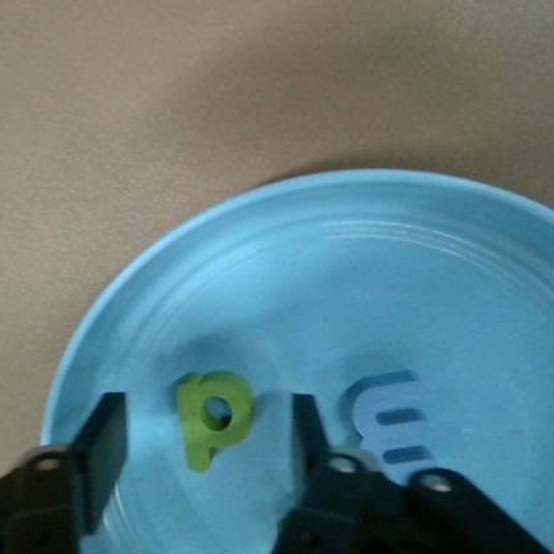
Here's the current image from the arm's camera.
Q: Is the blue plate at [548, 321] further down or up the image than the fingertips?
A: Up
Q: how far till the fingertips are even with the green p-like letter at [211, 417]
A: About 0.6 centimetres
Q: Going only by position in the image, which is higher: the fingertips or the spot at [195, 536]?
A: The fingertips
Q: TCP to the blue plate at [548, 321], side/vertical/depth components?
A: 10.5 centimetres right, 4.0 centimetres up and 0.7 centimetres back
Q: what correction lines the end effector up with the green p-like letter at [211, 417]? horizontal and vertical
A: 0.1 centimetres right and 0.4 centimetres up
